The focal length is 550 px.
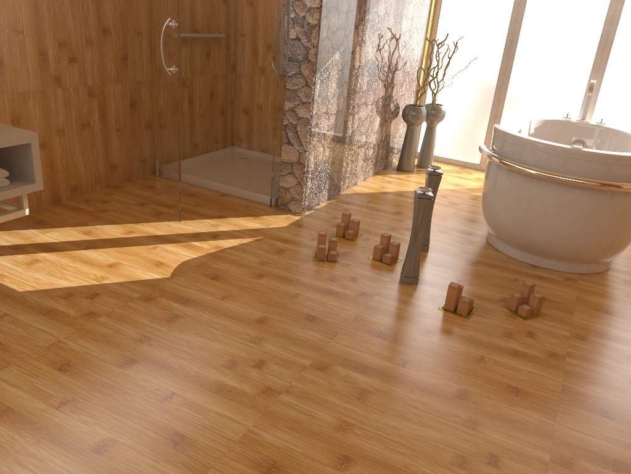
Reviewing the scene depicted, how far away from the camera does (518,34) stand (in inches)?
174

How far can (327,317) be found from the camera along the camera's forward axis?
2315mm

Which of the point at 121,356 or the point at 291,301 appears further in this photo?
the point at 291,301

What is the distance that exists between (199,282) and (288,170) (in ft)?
3.64

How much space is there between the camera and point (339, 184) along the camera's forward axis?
377cm

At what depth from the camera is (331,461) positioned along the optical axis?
1.58 meters

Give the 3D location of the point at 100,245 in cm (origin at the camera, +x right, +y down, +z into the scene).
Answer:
(-109, 4, 276)

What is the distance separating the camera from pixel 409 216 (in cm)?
358

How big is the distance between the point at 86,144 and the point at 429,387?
2.52 metres

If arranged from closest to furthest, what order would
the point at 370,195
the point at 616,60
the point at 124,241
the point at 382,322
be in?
the point at 382,322 < the point at 124,241 < the point at 370,195 < the point at 616,60

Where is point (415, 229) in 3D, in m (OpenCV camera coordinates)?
(0.47, -0.03, 2.57)

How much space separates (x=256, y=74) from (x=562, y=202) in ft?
8.70

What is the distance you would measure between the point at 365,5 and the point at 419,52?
1.32 meters

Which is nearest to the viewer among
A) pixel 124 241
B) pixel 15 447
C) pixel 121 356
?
pixel 15 447

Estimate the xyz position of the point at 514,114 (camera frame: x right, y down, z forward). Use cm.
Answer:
(169, -104, 466)

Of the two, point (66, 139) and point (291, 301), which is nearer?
point (291, 301)

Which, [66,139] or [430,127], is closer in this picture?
[66,139]

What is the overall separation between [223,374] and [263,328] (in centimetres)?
33

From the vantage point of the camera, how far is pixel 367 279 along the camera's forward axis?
2.68 metres

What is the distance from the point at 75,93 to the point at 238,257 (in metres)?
1.42

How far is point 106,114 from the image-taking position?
11.2 ft

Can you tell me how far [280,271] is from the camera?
2677 millimetres

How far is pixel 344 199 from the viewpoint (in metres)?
3.80
